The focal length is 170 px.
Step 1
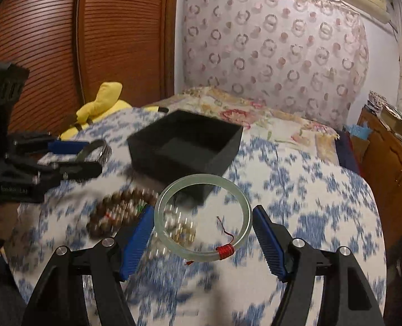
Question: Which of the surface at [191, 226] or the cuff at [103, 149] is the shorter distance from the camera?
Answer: Looks like the cuff at [103, 149].

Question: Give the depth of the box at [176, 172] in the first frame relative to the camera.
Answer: Estimated at 20.3cm.

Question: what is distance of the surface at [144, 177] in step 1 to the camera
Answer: The depth is 24.8cm.

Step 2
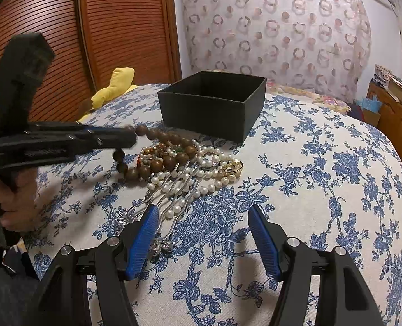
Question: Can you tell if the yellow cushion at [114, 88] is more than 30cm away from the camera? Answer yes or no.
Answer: yes

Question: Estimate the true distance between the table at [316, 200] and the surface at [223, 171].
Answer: ~10.0cm

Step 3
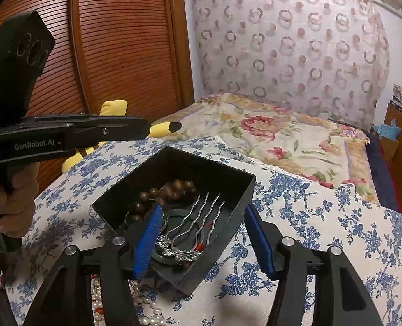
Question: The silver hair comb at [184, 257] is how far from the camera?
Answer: Looks like 14.4cm.

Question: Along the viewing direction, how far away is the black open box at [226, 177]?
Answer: Close to 18.9cm.

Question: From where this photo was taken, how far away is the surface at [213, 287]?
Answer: The depth is 13.3cm.

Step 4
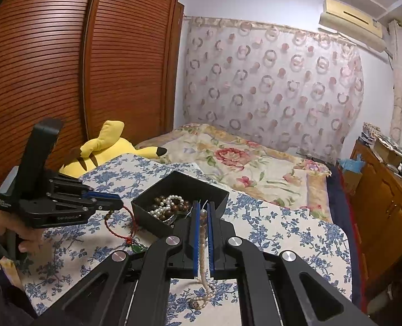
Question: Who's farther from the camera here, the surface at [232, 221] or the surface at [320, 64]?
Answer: The surface at [320, 64].

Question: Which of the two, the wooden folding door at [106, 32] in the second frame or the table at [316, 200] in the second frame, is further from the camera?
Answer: The wooden folding door, by depth.

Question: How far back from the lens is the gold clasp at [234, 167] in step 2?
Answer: Roughly 17.4cm from the viewpoint.

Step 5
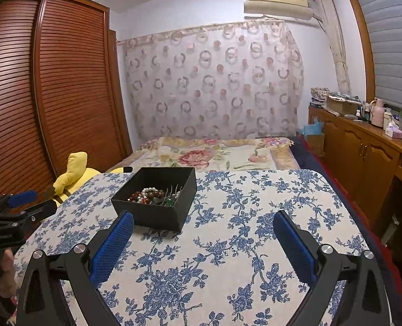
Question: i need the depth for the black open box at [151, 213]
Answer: About 26.3cm from the camera.

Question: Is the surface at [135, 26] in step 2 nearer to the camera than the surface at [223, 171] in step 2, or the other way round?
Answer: The surface at [223, 171] in step 2, it seems.

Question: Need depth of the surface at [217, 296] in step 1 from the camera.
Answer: About 12.5cm from the camera.

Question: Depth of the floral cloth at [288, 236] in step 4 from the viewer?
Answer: Depth: 29.1cm.

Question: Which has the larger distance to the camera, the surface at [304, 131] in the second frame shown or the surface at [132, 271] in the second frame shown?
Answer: Farther: the surface at [304, 131] in the second frame shown

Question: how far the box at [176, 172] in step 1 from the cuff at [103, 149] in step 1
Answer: Just about 8.8cm.

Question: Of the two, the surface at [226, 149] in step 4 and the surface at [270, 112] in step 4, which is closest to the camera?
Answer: It's the surface at [226, 149] in step 4.

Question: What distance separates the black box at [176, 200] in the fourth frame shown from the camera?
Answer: Close to 34.2cm.

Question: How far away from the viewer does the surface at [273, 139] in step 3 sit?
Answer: Somewhere near 85.9cm.

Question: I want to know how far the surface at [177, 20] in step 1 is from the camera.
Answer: The camera is 163.5cm from the surface at [177, 20] in step 1.

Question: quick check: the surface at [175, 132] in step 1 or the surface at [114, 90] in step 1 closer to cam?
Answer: The surface at [175, 132] in step 1.

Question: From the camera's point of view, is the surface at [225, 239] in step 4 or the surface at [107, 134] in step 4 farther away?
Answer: The surface at [107, 134] in step 4 is further away.

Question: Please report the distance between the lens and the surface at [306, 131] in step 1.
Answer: It's about 101.8cm away.

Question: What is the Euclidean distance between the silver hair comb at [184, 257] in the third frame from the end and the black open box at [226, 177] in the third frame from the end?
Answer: Straight line: 9.6cm.

